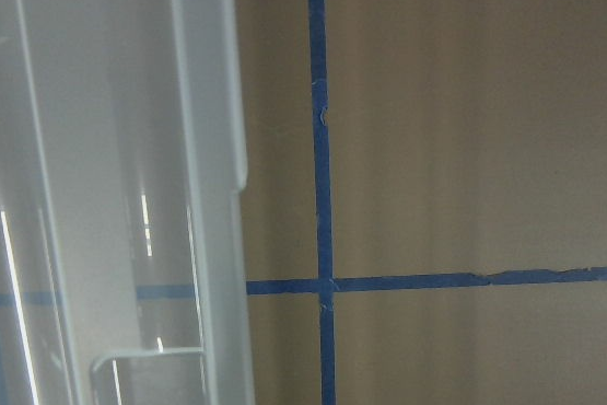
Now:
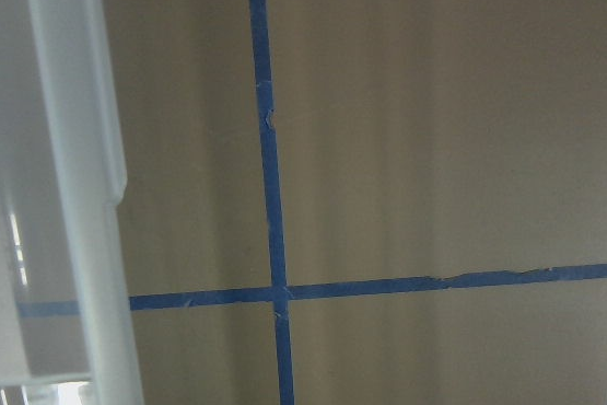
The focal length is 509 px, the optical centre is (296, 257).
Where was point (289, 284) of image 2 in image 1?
[335, 276]
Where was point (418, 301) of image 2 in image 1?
[459, 297]
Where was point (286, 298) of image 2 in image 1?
[331, 290]
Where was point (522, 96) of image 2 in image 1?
[568, 100]
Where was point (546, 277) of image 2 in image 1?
[585, 277]
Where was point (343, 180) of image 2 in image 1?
[392, 177]
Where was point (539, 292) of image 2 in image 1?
[578, 291]
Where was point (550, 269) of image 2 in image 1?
[589, 269]
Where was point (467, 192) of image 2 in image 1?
[512, 191]
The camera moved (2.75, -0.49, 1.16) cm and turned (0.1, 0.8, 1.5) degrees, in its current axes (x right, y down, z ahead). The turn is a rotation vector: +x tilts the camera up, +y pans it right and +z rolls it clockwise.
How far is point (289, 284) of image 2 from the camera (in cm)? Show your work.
In image 1: (335, 276)
Lens distortion: small
Without the rotation = (335, 276) rotated by (-0.1, -0.8, -1.5) degrees = (328, 276)
Parallax in x = 328 - 289 = 39 px
Pixels from centre = 328 - 296 = 32 px
Depth = (focal length * move right - pixels from centre * move ahead) / parallax = (509 * 2.75 - 32 * 1.16) / 39 = (1399.75 - 37.12) / 39 = 1362.63 / 39 = 34.9 cm
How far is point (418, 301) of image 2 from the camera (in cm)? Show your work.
In image 1: (459, 297)
Lens distortion: small
Without the rotation = (459, 297) rotated by (-0.1, -0.8, -1.5) degrees = (452, 294)
Parallax in x = 452 - 418 = 34 px
Pixels from centre = 452 - 296 = 156 px
Depth = (focal length * move right - pixels from centre * move ahead) / parallax = (509 * 2.75 - 156 * 1.16) / 34 = (1399.75 - 180.96) / 34 = 1218.79 / 34 = 35.8 cm
